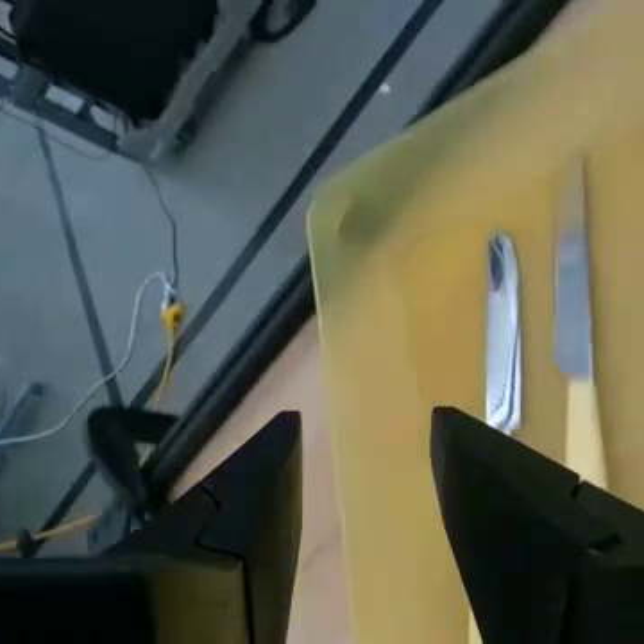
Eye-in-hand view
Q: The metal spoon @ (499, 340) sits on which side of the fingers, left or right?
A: right
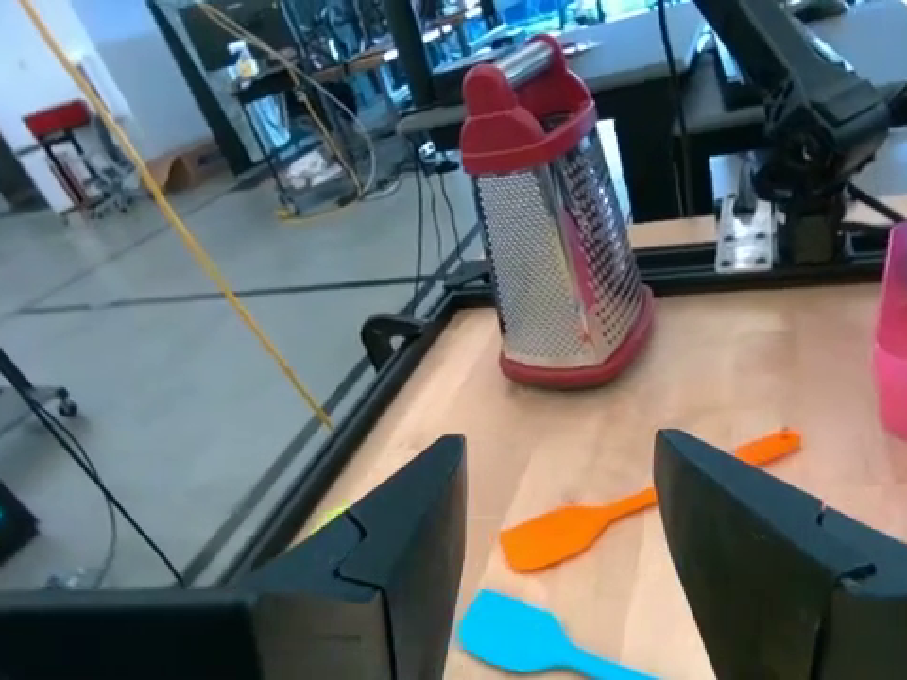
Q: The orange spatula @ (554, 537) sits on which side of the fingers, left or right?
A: right
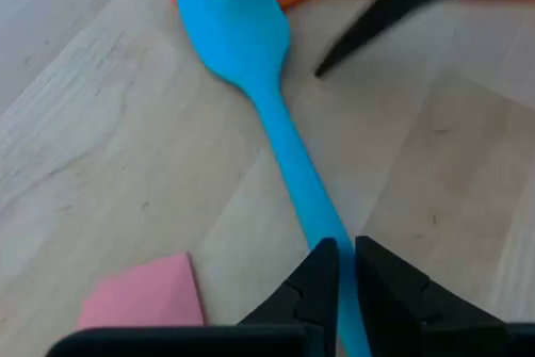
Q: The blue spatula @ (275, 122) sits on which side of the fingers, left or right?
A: left
